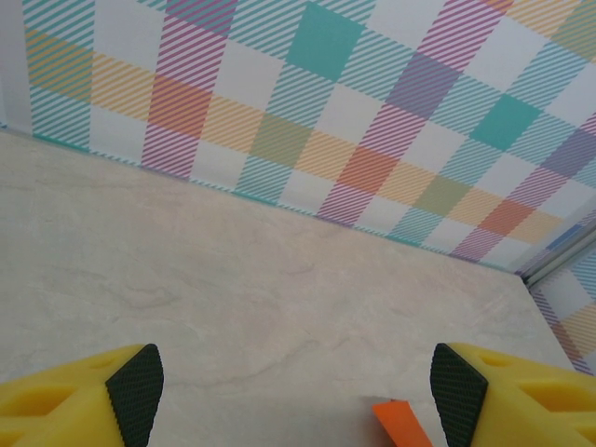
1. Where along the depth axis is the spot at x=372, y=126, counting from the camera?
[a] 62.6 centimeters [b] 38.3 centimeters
[a] 62.6 centimeters
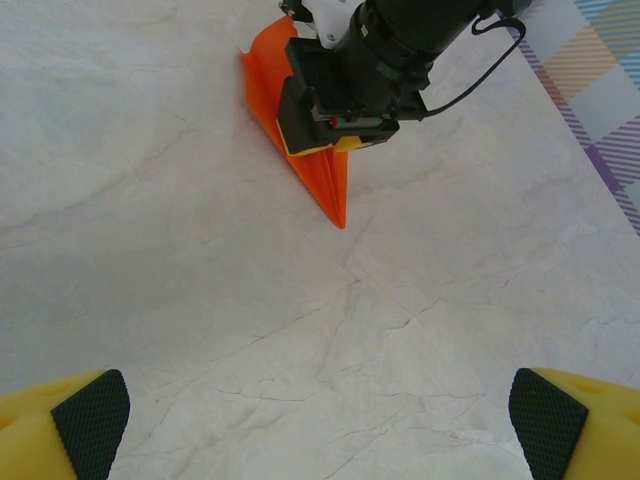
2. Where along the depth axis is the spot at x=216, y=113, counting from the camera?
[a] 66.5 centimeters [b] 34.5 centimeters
[b] 34.5 centimeters
